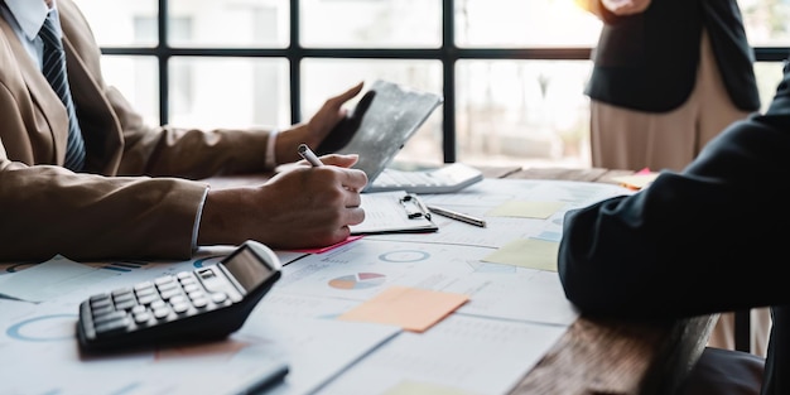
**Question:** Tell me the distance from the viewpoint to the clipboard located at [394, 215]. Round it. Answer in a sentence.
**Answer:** Seen from the camera, the clipboard located at [394, 215] lies at a depth of 1.6 m.

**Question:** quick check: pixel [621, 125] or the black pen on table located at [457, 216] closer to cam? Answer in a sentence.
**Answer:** Of pixel [621, 125] and the black pen on table located at [457, 216], nearest the camera position is the black pen on table located at [457, 216].

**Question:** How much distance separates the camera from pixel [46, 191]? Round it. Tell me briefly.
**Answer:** The distance from the camera to pixel [46, 191] is 1.4 m.

